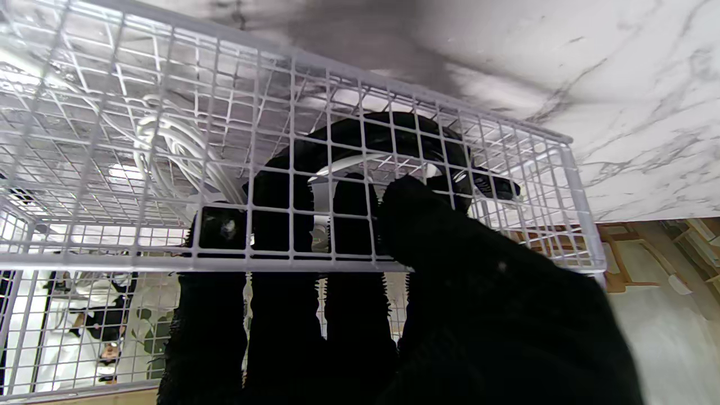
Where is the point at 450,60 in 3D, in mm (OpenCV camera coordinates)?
(49, -73, 153)

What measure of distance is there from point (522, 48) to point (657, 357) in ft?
2.726

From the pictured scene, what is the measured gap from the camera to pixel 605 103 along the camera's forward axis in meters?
0.194

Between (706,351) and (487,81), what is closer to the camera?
(487,81)

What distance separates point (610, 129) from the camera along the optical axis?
0.736 ft

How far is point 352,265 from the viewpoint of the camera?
0.315 feet

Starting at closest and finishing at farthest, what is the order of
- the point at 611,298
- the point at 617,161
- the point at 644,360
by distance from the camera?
the point at 617,161 → the point at 644,360 → the point at 611,298

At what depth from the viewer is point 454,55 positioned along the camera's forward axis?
0.151 metres

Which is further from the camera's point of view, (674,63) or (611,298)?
(611,298)

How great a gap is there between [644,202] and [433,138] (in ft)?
1.495

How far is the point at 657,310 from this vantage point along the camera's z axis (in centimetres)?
67.8

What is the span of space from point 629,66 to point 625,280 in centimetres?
77.9

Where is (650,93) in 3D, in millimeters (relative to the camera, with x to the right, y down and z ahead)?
(184, -69, 186)

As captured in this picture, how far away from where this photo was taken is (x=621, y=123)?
0.218m

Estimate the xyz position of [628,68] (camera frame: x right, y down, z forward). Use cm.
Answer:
(15.0, -7.5, 16.5)

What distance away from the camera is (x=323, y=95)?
0.172 m

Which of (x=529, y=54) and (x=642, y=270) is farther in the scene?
(x=642, y=270)

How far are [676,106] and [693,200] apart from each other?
333 millimetres

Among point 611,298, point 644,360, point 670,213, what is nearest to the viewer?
point 670,213

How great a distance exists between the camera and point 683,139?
244 mm

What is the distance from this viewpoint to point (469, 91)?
17.6 cm

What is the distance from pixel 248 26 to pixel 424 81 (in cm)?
9.1
